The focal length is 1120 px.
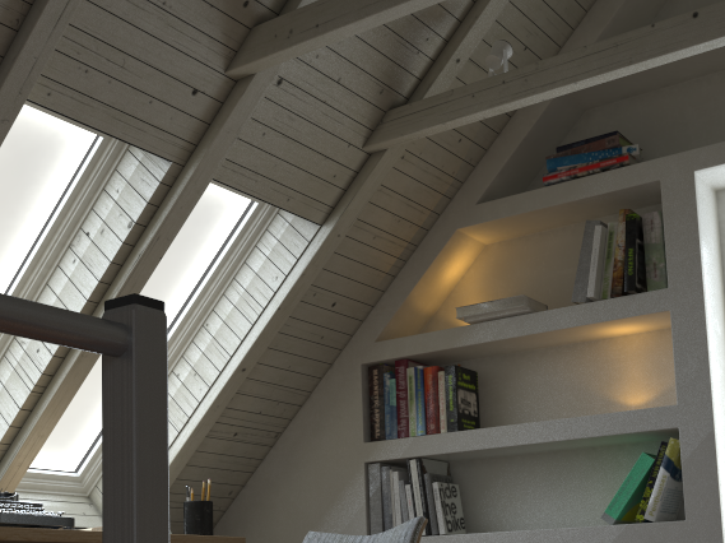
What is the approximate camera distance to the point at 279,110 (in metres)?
2.98

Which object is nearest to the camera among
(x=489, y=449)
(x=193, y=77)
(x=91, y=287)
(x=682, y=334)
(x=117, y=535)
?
(x=117, y=535)

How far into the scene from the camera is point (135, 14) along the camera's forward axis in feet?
8.31

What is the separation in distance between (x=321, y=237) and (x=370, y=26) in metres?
0.87

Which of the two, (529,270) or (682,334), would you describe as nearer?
(682,334)

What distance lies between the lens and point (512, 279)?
12.3 ft

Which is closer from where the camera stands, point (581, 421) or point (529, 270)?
point (581, 421)

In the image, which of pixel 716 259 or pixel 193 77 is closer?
pixel 193 77

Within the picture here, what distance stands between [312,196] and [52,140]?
752 millimetres

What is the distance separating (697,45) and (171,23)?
1.22 meters

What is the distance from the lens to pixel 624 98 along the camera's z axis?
12.0 ft

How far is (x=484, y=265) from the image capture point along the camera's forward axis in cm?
382

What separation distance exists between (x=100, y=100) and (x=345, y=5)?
1.94ft

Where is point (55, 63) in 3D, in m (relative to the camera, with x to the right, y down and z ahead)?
(-0.66, -0.44, 2.46)

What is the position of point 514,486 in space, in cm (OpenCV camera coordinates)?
(49, 69, 357)

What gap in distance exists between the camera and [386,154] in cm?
329

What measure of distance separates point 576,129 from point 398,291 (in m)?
0.76

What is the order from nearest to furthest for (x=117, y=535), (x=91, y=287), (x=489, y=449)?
1. (x=117, y=535)
2. (x=91, y=287)
3. (x=489, y=449)

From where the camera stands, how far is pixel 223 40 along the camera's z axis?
2731 millimetres

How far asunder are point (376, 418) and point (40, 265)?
126 cm

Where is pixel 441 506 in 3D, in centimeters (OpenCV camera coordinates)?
(25, 74, 350)

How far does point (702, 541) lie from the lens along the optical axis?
3.02m

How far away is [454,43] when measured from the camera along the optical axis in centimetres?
323
